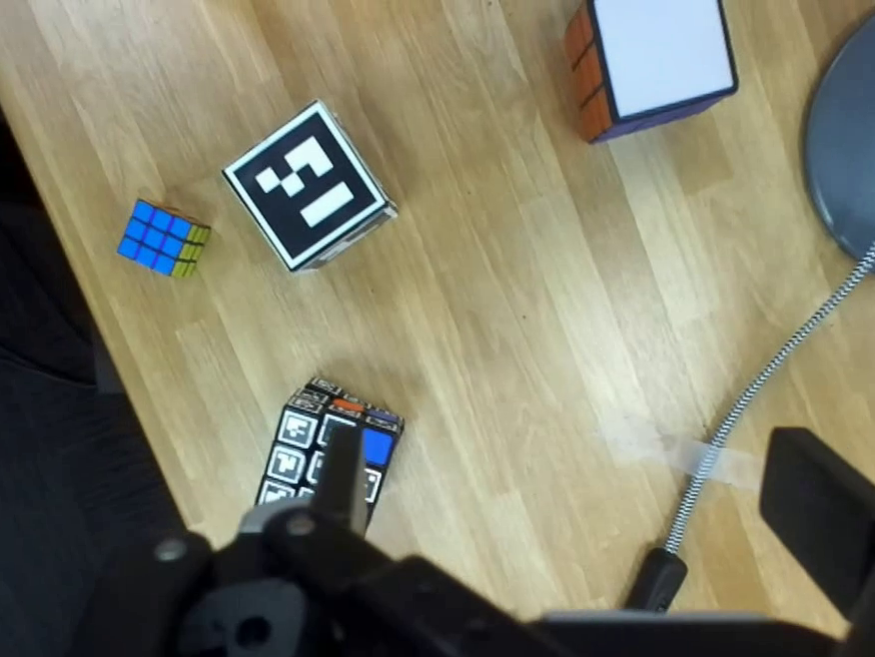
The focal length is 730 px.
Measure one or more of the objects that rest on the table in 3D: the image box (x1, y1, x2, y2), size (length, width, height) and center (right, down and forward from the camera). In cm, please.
small blue Rubik's cube: [118, 200, 211, 277]; [3.2, 3.0, 2.9]; [-13.6, -4.5, 37.5] cm

